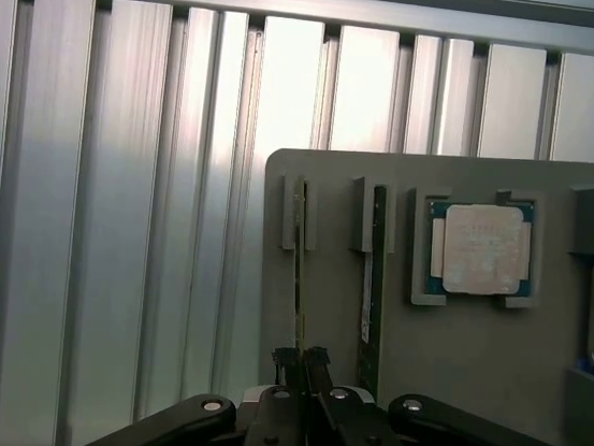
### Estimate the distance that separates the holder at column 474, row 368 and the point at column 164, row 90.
about 21.7 centimetres

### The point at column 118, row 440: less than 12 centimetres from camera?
yes

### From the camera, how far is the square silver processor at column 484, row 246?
about 20.8 centimetres

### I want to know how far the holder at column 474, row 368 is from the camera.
about 22.1 centimetres

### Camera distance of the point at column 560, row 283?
about 22.4 centimetres

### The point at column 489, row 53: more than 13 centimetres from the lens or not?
yes

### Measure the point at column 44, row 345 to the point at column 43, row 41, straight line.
about 15.9 centimetres

